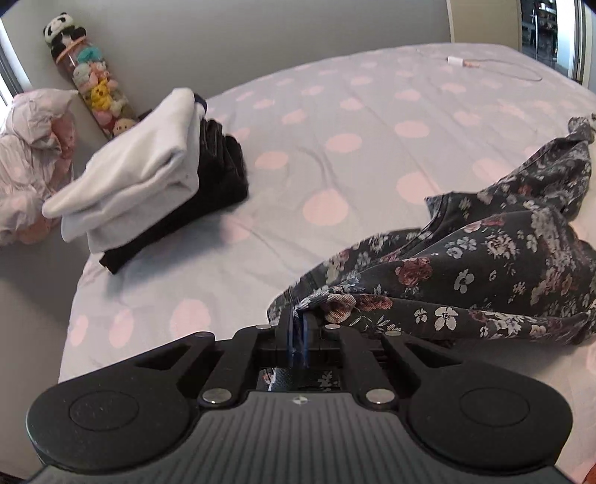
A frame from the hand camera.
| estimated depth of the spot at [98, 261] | 510 mm. |
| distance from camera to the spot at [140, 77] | 1388 mm. |
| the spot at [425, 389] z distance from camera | 57 mm. |
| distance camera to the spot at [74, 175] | 1189 mm. |
